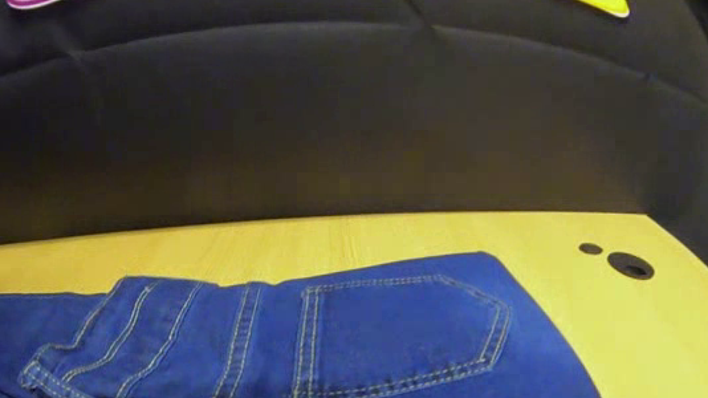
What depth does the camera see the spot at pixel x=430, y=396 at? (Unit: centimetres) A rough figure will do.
Its depth is about 18cm.

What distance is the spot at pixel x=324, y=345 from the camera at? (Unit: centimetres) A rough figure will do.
The camera is 22cm from the spot at pixel x=324, y=345.

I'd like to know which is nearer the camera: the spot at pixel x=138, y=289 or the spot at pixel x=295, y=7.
It looks like the spot at pixel x=138, y=289 is nearer.

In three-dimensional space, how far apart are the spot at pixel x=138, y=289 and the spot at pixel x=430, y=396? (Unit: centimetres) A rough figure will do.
I get 20cm.

